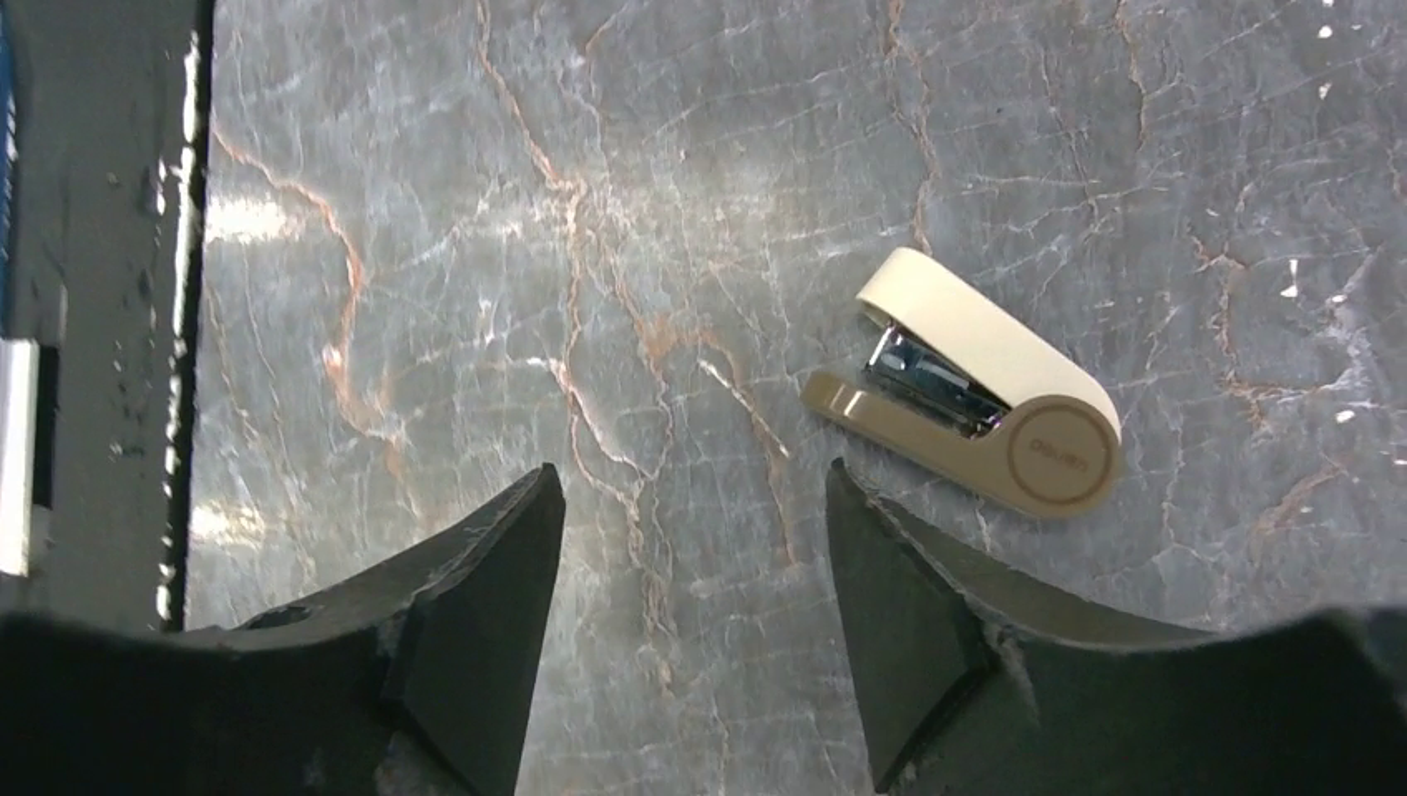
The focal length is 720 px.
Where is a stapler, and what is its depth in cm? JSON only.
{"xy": [974, 402], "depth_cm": 15.7}
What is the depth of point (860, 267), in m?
0.180
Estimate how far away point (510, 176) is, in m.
0.193
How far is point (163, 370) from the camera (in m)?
0.206
